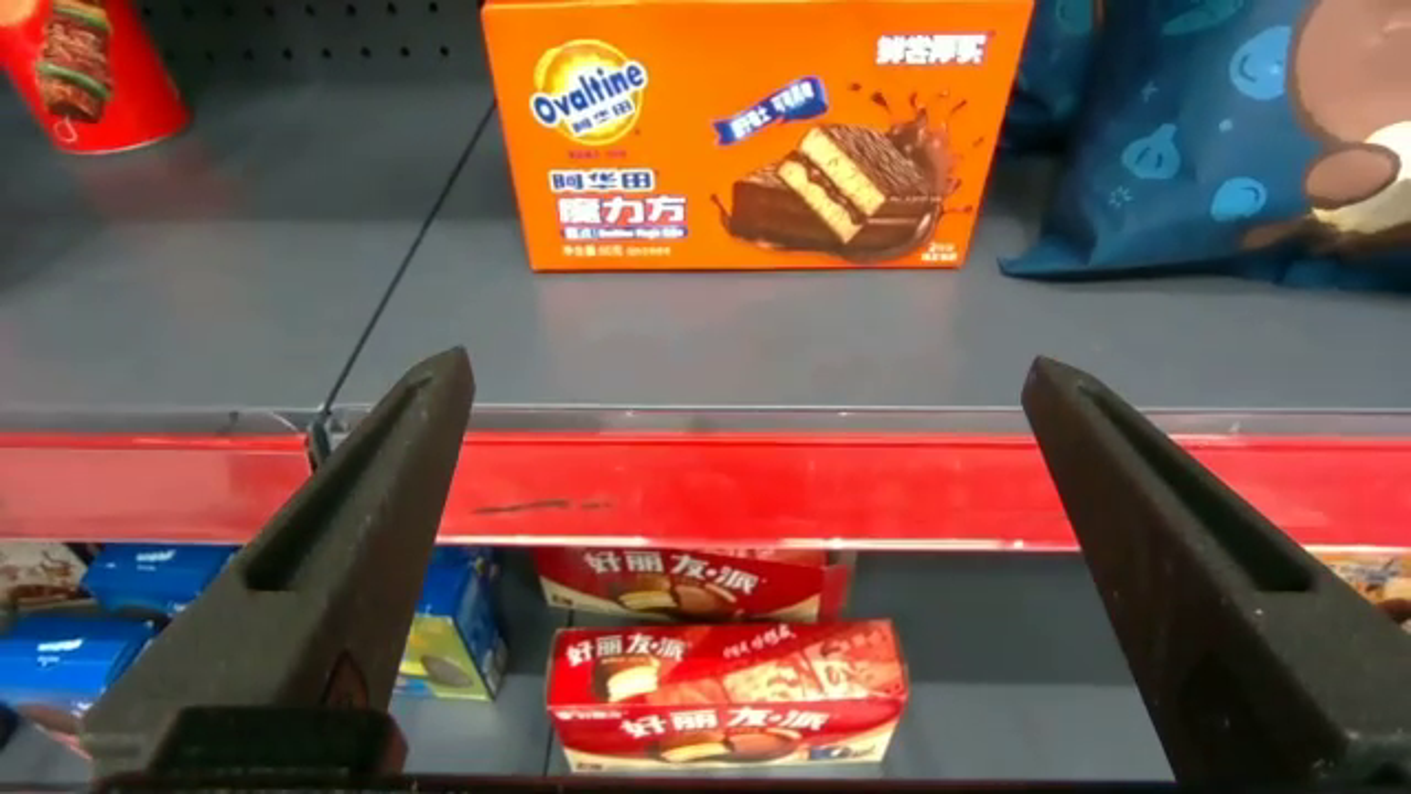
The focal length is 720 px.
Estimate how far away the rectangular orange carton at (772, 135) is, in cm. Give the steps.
True size ≈ 17.6 cm
Edges: (505, 135), (995, 135)
Size in the image = 995 − 505 = 490 px
Depth = focal length × true size / size in the image = 720 × 17.6 / 490 = 25.9 cm
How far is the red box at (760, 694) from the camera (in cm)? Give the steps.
True size ≈ 24.1 cm
Edges: (550, 701), (907, 690)
Size in the image = √((907 − 550)² + (701 − 690)²) = 357 px
Depth = focal length × true size / size in the image = 720 × 24.1 / 357 = 48.6 cm
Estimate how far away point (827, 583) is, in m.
0.56
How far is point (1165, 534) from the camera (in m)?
0.09
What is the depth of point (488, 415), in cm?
23.6
